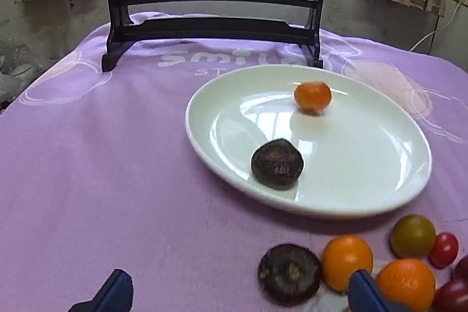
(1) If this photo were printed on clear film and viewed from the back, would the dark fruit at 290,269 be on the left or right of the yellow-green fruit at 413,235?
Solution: right
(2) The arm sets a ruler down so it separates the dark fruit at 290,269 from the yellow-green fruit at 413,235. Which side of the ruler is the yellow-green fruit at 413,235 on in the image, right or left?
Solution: right
